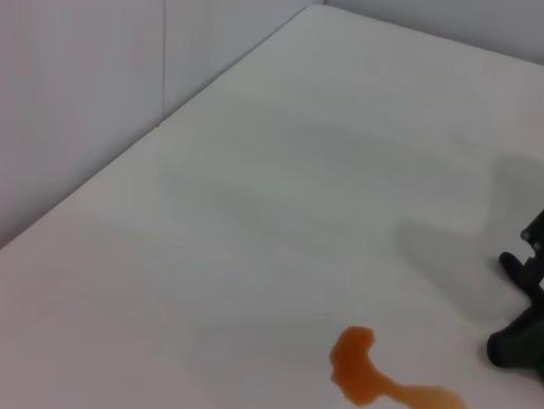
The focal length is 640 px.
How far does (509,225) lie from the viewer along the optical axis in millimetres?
550

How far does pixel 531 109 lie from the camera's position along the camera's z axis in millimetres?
713

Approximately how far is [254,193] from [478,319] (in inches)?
7.99

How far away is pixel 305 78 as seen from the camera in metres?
0.711

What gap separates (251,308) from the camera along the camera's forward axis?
44.5 cm

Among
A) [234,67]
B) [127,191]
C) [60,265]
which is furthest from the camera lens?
[234,67]

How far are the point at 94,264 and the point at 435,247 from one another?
26.3 cm

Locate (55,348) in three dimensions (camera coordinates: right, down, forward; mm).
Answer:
(-134, 89, 404)

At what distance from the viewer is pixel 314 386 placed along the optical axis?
1.322 ft

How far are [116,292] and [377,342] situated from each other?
18.0 centimetres

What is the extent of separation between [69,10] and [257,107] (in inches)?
9.81

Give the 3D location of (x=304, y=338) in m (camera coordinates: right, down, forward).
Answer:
(0.021, 0.089, 0.431)

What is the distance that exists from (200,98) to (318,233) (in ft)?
0.722

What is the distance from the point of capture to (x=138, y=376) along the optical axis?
1.293ft

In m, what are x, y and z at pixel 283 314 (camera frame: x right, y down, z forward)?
(0.008, 0.076, 0.445)

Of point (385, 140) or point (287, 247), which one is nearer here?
point (287, 247)

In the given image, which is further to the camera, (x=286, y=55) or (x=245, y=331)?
(x=286, y=55)

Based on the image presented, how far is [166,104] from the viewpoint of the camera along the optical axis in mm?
611

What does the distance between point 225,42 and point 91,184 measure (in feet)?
0.763

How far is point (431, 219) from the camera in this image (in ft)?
1.783

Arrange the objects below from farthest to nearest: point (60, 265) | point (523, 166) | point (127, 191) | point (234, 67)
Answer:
1. point (234, 67)
2. point (523, 166)
3. point (127, 191)
4. point (60, 265)

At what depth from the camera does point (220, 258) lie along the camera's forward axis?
1.576 ft
